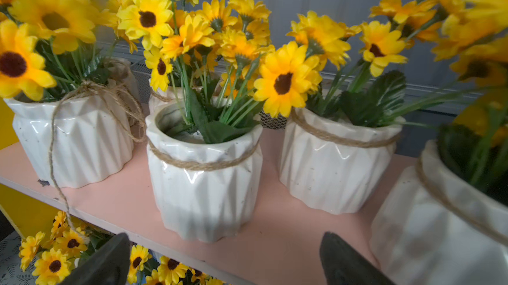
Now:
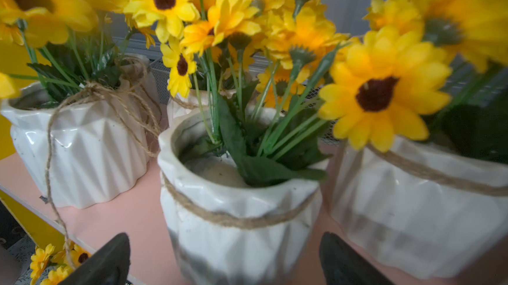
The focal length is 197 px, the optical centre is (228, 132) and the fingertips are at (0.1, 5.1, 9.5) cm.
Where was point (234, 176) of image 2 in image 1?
[200, 141]
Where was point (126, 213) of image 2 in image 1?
[117, 190]
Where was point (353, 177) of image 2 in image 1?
[290, 147]
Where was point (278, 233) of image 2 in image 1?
[229, 174]
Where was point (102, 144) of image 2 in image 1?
[95, 131]
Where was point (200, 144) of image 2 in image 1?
[177, 126]
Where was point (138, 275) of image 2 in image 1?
[131, 230]
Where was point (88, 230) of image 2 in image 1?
[84, 203]
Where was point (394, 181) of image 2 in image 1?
[312, 146]
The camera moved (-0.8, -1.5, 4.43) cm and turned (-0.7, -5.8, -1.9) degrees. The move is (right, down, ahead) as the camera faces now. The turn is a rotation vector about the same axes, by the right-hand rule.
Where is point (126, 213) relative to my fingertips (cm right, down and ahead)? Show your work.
Match in image 1: (117, 190)
Lens distortion: small
Corrected for the turn = (117, 190) rotated by (0.7, 5.8, 1.9) degrees = (141, 181)
Parallax in y = 181 - 213 = -32 px
Pixels from centre = 181 - 132 = 49 px
Depth = (focal length · move down - pixels from centre · move ahead) / parallax = (197 · (-1.5) - 49 · 4.43) / (-32) = (-295.5 - 217.07) / (-32) = -512.57 / (-32) = 16.0 cm
Right of the camera ≈ -8.3 cm
Down from the camera ≈ 6.1 cm
From the fingertips = (right, down, depth) - fingertips = (-8.3, 6.1, 16.0) - (0.1, 5.1, 9.5) = (-8.4, 1.0, 6.5) cm
Would closing now pinch that exact spot? no
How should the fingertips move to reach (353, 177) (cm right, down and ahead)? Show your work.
Match in image 1: (290, 147)
Lens distortion: small
Corrected for the turn = (290, 147) rotated by (0.7, 5.8, 1.9) degrees = (312, 148)
Parallax in x = 312 - 353 = -41 px
Pixels from centre = 312 - 228 = 84 px
Depth = (focal length · move right - pixels from centre · move ahead) / parallax = (197 · (-0.8) - 84 · 4.43) / (-41) = (-157.6 - 372.12) / (-41) = -529.72 / (-41) = 12.9 cm
Right of the camera ≈ 8.3 cm
Down from the camera ≈ 2.8 cm
From the fingertips = (right, down, depth) - fingertips = (8.3, 2.8, 12.9) - (0.1, 5.1, 9.5) = (8.2, -2.3, 3.4) cm
Would closing now pinch that exact spot? no
